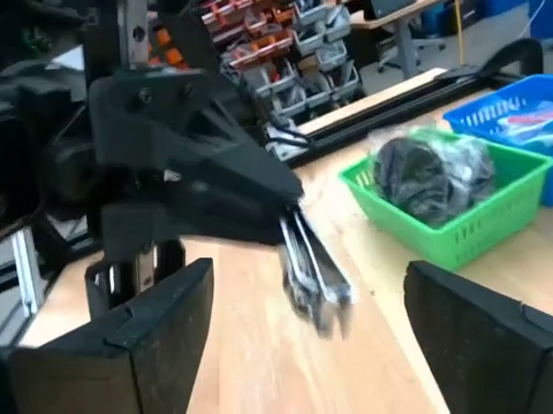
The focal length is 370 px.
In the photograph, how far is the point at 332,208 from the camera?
1.468 feet

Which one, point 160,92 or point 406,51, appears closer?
point 160,92

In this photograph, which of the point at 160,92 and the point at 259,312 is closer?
the point at 160,92

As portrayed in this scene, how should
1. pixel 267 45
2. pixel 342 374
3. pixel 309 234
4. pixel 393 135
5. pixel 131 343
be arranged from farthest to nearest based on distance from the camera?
pixel 267 45 → pixel 393 135 → pixel 342 374 → pixel 309 234 → pixel 131 343

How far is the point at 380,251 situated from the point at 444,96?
32.9 cm

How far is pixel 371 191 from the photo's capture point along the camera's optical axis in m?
0.373

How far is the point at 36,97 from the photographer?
0.133 m

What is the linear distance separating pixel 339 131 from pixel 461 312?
53.3cm

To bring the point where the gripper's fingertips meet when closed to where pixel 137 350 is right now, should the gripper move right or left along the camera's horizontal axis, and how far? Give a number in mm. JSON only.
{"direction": "left", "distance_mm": 31}

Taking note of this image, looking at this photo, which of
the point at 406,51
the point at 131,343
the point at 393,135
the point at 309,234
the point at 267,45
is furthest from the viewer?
the point at 406,51

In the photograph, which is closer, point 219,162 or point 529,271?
point 219,162

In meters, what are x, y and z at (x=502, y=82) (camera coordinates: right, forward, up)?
(0.322, 0.530, 0.178)

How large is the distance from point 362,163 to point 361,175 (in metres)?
0.012

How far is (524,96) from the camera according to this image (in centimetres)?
40.8

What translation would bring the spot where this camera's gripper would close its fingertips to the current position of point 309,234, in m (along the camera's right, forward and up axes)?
(0.001, 0.005, 0.011)

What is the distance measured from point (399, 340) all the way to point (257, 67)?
6.537ft

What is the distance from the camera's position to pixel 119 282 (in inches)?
6.59

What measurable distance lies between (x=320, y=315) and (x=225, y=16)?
2.123 metres

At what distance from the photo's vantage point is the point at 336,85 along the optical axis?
2.102 meters

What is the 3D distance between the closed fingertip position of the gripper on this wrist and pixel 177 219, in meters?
0.061

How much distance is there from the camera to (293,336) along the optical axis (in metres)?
0.309

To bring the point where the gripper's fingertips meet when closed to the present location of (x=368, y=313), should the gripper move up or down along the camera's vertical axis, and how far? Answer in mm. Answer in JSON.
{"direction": "down", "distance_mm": 67}

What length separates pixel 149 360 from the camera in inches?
2.52

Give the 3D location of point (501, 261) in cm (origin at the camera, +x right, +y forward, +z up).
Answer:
(17.6, 29.1, -4.3)

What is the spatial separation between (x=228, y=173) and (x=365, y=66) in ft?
11.704

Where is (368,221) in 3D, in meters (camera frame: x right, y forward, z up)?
(0.098, 0.399, -0.015)

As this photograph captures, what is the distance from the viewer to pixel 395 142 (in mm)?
327
